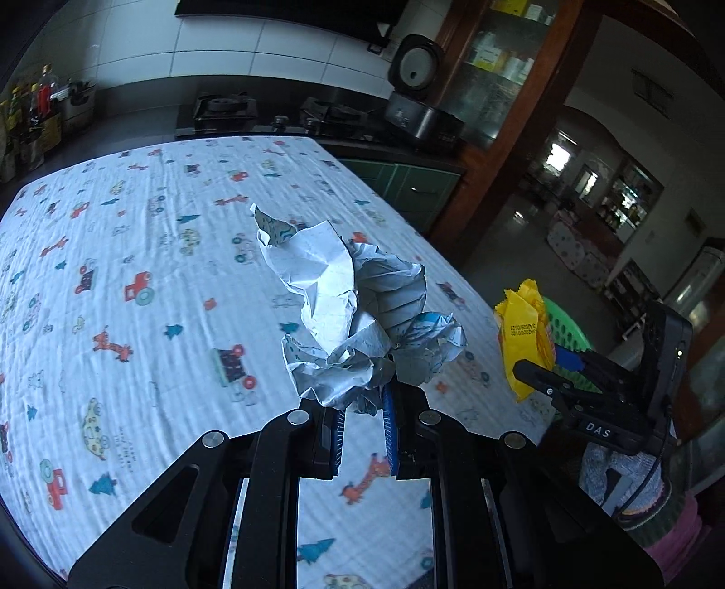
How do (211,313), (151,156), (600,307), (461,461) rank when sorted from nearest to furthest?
1. (461,461)
2. (211,313)
3. (151,156)
4. (600,307)

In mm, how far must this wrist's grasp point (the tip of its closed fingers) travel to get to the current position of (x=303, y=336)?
126

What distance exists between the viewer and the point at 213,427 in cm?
16.2

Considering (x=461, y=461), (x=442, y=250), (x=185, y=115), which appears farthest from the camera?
(x=442, y=250)

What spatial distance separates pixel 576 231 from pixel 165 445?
451.5cm

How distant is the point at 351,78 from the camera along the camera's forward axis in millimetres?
998

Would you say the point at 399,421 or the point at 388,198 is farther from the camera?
the point at 388,198

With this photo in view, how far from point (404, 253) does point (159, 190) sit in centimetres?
38.3

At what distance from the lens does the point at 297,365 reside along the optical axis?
0.092m

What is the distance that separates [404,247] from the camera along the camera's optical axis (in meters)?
0.403

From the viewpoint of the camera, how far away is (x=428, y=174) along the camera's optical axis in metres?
0.991

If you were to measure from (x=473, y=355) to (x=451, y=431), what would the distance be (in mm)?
253

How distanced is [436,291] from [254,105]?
30.55 inches

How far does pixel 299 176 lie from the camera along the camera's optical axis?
0.457 meters

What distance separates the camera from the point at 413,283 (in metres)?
0.115

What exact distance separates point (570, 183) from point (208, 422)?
5608 mm

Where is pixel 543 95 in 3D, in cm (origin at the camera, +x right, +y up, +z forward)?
(71.1, 78.5, 73.2)

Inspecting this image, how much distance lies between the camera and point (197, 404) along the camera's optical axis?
6.65 inches

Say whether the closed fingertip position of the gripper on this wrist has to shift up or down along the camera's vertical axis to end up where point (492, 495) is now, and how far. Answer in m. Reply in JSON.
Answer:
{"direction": "down", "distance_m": 0.017}

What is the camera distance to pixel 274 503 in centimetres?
4.2

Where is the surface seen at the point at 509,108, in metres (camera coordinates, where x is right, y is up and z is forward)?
(0.621, 0.794, 0.897)

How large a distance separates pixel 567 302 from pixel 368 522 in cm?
299.2

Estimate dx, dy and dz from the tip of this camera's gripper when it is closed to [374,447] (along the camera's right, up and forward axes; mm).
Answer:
(7, -86, 64)

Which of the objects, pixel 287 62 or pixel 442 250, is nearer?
pixel 287 62

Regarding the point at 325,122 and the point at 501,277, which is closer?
the point at 325,122

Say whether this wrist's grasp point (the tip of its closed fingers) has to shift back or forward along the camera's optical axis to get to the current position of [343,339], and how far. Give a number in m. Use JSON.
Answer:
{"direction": "back", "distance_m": 0.042}

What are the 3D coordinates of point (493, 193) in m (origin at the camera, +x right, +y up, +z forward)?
(0.579, 0.446, 1.113)
